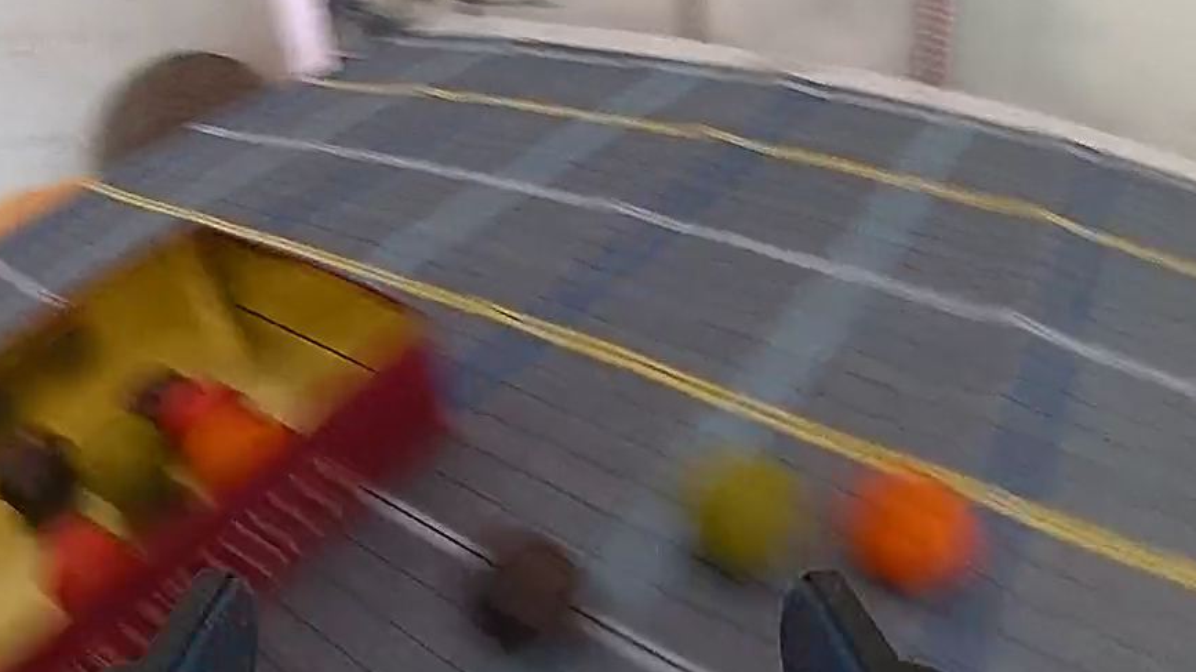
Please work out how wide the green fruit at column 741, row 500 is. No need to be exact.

About 3 centimeters

